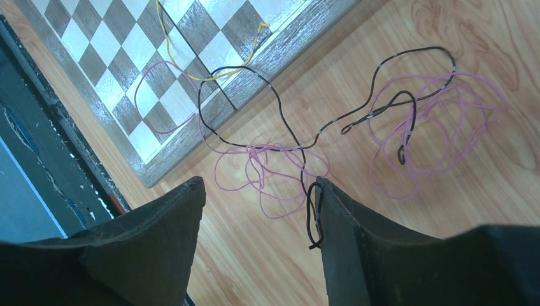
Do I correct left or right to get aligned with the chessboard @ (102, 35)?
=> Easy: left.
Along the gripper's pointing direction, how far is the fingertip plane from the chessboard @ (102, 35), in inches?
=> 6.4 in more.
